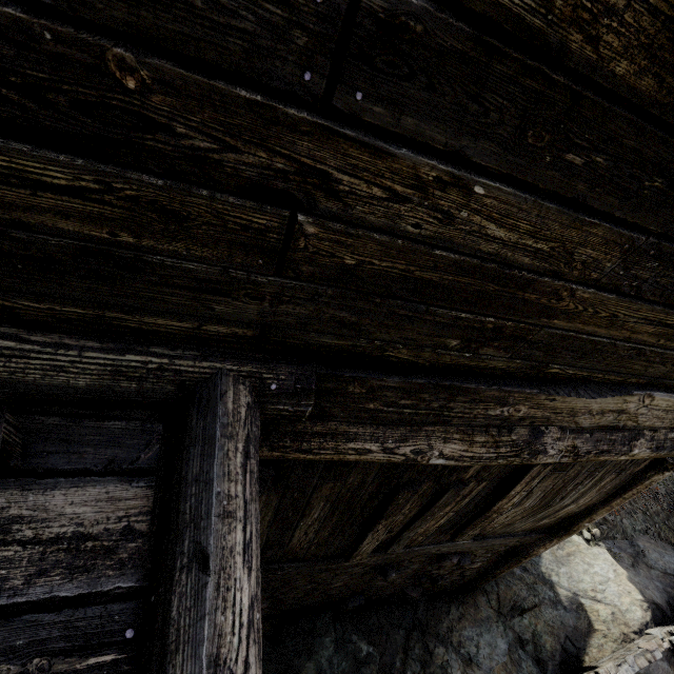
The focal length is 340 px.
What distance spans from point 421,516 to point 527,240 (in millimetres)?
2914

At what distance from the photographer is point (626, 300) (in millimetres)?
1777

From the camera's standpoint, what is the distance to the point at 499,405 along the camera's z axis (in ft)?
7.64

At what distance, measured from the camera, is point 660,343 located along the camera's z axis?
218 cm

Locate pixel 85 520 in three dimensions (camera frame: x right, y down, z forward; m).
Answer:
(-0.95, 0.70, 1.28)

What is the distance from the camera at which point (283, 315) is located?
1534 mm

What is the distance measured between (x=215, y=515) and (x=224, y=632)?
35 centimetres

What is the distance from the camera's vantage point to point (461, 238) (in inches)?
52.3

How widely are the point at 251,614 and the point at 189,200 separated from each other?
1.41 m

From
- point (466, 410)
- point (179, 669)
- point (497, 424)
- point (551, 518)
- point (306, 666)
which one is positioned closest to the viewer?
point (179, 669)

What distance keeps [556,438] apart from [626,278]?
1.48m

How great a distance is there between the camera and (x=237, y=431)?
150 centimetres

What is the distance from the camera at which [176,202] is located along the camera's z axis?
1.08 meters

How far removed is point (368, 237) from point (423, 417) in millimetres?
1422

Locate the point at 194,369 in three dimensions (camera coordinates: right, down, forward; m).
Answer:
(-0.67, 0.15, 1.59)

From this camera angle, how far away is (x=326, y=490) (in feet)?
9.04

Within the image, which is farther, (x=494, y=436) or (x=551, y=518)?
(x=551, y=518)

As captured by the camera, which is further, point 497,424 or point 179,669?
point 497,424

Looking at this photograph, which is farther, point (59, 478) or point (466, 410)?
point (466, 410)

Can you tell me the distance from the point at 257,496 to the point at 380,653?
6.34 metres

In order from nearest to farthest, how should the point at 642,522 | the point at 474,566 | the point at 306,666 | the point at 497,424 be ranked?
the point at 497,424
the point at 306,666
the point at 474,566
the point at 642,522

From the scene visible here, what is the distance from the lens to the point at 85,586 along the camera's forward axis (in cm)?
118

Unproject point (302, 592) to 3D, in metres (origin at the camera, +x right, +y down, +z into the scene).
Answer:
(-0.48, 3.57, 4.71)
